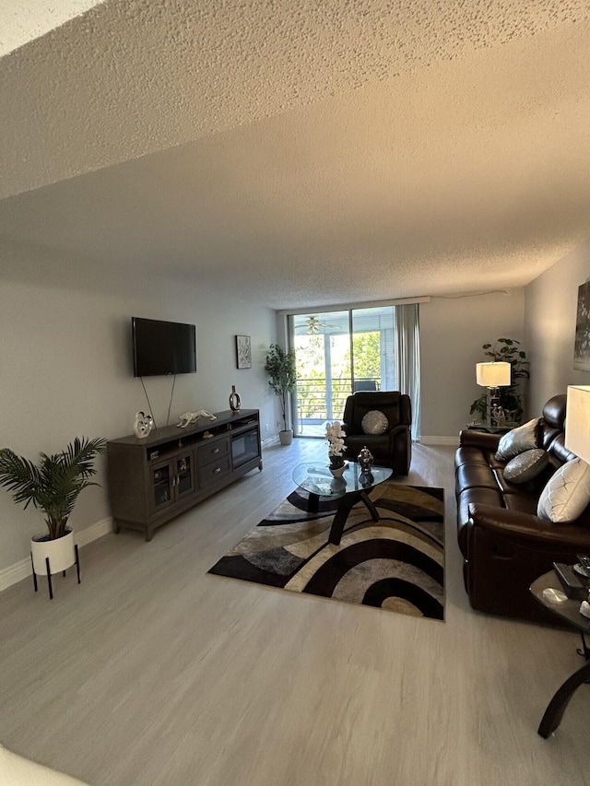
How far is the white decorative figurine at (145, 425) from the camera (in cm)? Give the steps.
Opposite edges: (141, 411), (141, 438)
Actual size ≈ 24.3 cm
Size in pixels = 438 − 411 = 27 px
Focal length ≈ 360 px
Distance from the camera = focal length × actual size / size in pixels = 360 × 24.3 / 27 = 324.0 cm
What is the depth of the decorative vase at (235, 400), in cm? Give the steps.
Opposite edges: (233, 384), (236, 412)
Actual size ≈ 35.9 cm
Size in pixels = √((236 − 233)² + (412 − 384)²) = 28 px
Distance from the camera = focal length × actual size / size in pixels = 360 × 35.9 / 28 = 461.6 cm
